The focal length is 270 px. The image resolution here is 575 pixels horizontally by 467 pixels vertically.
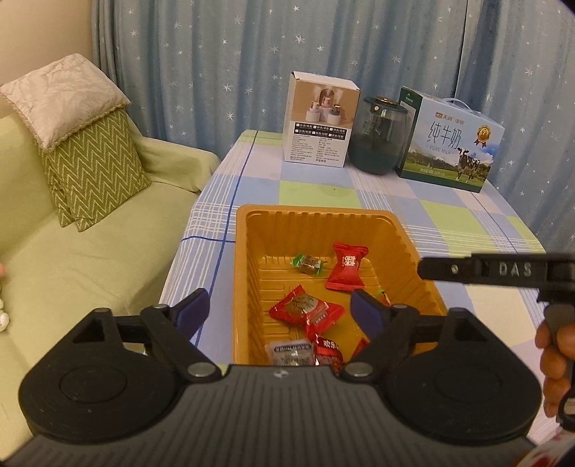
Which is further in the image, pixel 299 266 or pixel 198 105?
pixel 198 105

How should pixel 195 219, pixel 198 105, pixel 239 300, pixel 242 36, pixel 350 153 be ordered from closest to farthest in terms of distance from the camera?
1. pixel 239 300
2. pixel 195 219
3. pixel 350 153
4. pixel 242 36
5. pixel 198 105

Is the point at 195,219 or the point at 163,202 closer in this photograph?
the point at 195,219

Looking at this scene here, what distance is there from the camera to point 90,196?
2.595 feet

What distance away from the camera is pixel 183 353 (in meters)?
0.066

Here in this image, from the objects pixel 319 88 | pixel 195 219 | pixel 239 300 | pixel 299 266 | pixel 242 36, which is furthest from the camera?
pixel 242 36

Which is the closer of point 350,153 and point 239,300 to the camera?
point 239,300

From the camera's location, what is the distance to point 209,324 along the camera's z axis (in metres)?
0.272

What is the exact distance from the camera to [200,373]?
58 mm

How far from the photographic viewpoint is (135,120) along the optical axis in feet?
3.606

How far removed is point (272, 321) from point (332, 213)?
15.3cm

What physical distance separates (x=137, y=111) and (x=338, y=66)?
3.055 ft

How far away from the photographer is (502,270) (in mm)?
120

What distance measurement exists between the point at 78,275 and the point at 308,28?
1.053 metres

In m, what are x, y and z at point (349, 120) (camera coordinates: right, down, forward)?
(0.141, -0.221, 0.515)

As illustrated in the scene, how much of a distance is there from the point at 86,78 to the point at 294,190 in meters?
0.939

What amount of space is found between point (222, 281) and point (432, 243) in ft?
1.146

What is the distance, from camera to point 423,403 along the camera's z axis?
0.043m

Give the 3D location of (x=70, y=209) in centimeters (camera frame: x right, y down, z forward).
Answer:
(-78.0, -6.5, 77.1)

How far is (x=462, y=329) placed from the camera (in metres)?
0.075

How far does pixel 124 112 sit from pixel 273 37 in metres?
0.660

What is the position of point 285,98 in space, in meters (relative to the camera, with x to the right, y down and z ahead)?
(0.014, -0.444, 0.856)

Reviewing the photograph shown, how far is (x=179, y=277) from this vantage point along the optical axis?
315 mm
